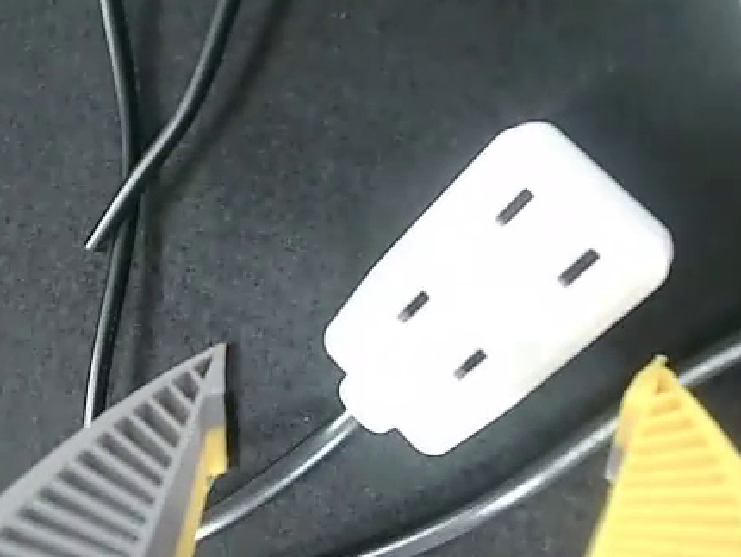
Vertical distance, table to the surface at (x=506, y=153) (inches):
0.8
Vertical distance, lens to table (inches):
5.0
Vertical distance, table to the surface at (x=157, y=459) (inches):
1.8
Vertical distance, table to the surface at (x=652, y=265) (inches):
0.7
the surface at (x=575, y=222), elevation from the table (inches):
0.8
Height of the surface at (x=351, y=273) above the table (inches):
0.0
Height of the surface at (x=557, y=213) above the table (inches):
0.8
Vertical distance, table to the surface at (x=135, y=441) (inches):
1.8
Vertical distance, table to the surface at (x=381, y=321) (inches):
0.8
